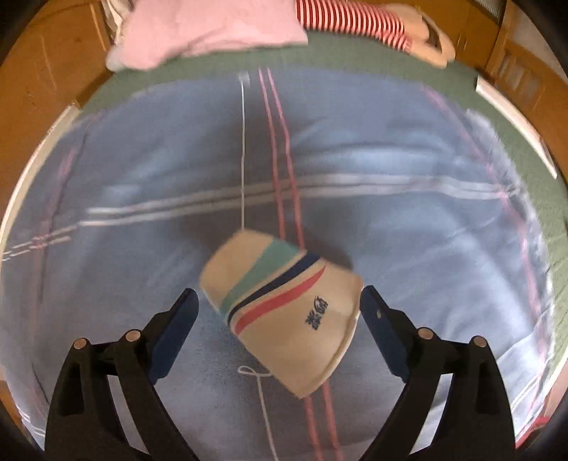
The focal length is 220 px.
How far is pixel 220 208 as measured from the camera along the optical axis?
0.577ft

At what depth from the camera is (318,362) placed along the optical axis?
0.10 m

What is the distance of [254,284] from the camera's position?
0.387 ft

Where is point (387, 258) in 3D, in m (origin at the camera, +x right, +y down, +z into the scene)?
(0.084, 0.022, 0.157)

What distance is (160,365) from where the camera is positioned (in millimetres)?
61

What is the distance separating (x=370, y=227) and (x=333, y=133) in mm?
116

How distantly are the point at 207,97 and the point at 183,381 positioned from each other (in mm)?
329

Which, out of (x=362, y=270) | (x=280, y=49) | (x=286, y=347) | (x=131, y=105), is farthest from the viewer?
(x=280, y=49)

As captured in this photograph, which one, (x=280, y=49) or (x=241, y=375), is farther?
(x=280, y=49)

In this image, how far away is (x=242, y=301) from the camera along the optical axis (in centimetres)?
11.4

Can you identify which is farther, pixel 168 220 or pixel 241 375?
pixel 168 220

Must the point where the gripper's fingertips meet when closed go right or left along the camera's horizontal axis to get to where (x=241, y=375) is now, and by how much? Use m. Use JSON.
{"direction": "left", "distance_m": 0.028}

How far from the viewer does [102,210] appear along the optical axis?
173 millimetres

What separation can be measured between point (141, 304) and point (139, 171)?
0.466ft

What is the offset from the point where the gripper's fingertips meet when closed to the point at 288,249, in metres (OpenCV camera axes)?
(0.003, -0.025, 0.001)

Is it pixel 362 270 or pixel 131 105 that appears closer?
pixel 362 270

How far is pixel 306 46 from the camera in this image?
379 mm

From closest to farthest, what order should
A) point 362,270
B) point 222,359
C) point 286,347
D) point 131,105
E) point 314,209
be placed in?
point 286,347 → point 222,359 → point 362,270 → point 314,209 → point 131,105

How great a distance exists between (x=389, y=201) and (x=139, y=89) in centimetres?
48.1

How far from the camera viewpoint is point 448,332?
0.418 feet

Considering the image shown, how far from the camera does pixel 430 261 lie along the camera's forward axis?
0.509 ft

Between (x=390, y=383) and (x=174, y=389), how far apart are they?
157 mm

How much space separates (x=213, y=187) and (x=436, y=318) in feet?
0.73

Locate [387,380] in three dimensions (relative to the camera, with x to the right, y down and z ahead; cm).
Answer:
(7.7, 10.9, 11.7)

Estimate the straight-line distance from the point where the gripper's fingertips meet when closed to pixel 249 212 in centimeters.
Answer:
7.2

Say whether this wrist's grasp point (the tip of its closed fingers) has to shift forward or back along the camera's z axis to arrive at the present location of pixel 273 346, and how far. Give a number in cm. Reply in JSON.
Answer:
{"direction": "back", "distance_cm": 2.4}

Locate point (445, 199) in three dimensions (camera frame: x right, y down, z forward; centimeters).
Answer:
(17.5, -3.2, 18.3)
